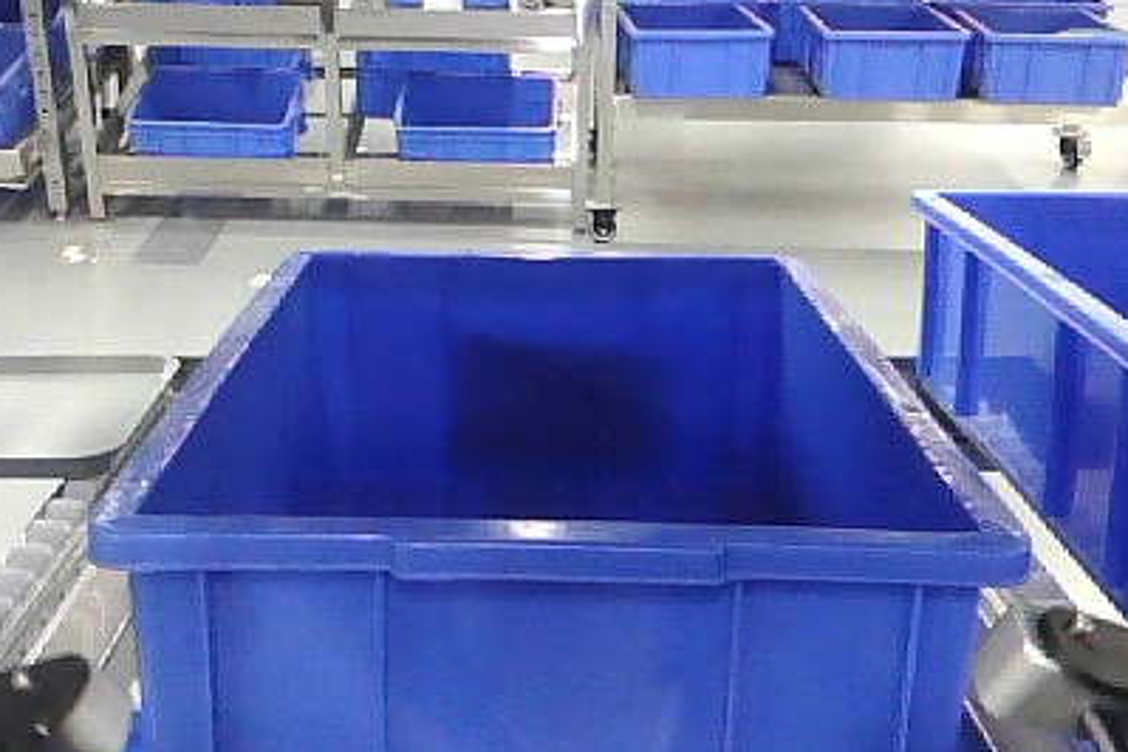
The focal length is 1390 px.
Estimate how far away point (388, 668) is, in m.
0.54
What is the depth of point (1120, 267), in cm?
120.7
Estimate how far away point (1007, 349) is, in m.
1.00
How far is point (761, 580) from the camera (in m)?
0.53
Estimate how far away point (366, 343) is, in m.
0.97
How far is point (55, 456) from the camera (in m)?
1.02
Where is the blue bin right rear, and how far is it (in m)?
(1047, 340), 0.940 m
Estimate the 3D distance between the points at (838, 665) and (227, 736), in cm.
24.2
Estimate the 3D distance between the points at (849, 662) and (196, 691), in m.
0.26
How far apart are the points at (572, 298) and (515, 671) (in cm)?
44.8
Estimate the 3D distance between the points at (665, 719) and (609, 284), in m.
0.45
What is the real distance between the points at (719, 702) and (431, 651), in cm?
11.5
